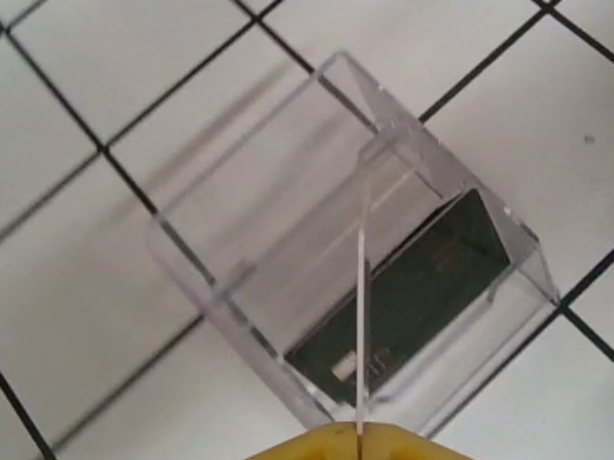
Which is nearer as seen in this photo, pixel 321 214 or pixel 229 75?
pixel 321 214

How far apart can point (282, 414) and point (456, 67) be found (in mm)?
172

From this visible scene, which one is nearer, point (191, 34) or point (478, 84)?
point (478, 84)

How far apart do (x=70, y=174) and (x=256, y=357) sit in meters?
0.132

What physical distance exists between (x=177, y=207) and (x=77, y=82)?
0.093 m

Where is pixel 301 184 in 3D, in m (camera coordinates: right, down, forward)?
(-0.002, -0.021, 0.299)

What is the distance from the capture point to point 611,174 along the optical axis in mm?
271

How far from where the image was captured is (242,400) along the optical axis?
276 millimetres

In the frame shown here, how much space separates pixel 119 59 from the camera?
34.1cm

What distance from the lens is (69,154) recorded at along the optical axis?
0.330m

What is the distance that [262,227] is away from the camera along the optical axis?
0.297 meters

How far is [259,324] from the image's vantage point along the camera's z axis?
28.4 centimetres

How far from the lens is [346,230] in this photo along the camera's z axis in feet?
0.945

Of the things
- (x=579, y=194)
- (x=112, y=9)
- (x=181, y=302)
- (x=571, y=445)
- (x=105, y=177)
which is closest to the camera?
(x=571, y=445)

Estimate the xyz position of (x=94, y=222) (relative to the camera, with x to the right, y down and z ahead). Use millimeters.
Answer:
(-100, -4, 316)

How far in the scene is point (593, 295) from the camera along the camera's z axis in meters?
0.259

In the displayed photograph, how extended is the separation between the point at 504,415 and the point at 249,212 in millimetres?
139
